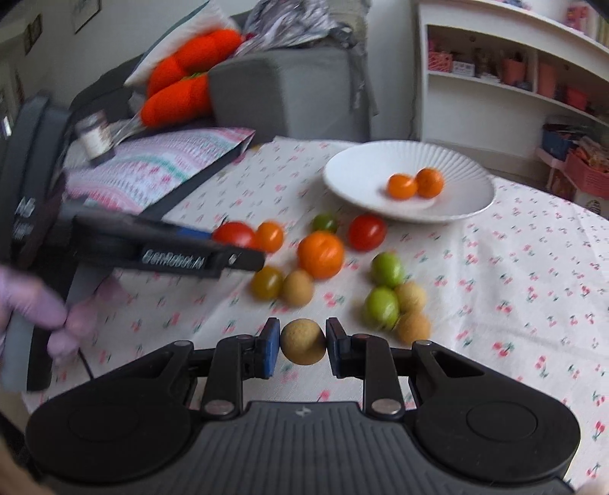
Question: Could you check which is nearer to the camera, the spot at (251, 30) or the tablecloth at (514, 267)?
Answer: tablecloth at (514, 267)

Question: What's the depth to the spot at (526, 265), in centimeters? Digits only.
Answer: 23.0

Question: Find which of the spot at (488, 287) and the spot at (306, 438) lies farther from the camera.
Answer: spot at (488, 287)

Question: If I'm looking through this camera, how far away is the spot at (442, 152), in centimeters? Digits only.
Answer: 34.9

